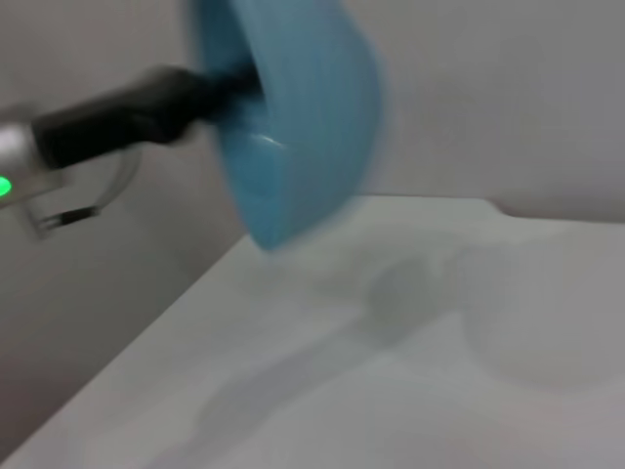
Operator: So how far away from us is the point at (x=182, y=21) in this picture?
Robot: 80.4 centimetres
